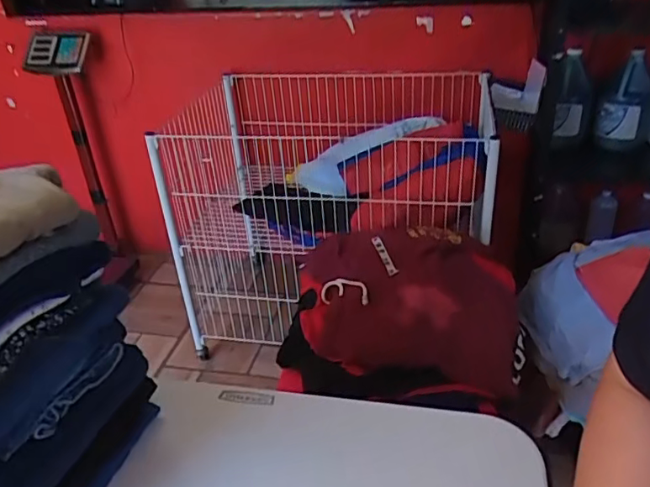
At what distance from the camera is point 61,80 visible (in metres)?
1.989

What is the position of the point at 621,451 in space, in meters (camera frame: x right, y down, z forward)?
(0.189, 0.132, 0.355)

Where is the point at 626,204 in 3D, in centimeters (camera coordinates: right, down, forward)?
(96.2, -12.5, 179.4)

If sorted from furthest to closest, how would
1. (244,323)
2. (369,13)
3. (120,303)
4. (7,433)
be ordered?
(244,323) → (369,13) → (120,303) → (7,433)

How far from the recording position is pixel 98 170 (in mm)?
2210

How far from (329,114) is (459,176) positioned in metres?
0.712

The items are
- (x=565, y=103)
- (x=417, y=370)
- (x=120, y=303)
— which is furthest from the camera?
(x=565, y=103)

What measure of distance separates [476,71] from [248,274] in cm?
105.3

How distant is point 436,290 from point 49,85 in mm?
1636

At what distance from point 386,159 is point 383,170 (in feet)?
0.101

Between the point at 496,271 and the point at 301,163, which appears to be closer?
the point at 496,271

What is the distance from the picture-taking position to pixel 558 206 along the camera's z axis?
66.39 inches

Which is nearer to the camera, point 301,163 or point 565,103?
point 565,103

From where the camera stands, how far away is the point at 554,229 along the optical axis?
170.5 cm

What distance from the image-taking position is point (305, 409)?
739 millimetres

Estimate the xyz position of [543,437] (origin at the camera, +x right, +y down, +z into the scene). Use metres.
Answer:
(0.514, 0.458, 1.317)

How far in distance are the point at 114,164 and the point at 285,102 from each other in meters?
0.784

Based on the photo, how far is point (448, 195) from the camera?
1389 mm

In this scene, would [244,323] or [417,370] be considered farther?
[244,323]

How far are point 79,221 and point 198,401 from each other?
1.018 ft

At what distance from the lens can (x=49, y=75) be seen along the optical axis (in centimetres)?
199.1

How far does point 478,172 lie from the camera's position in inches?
53.62

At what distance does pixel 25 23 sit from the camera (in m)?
1.926
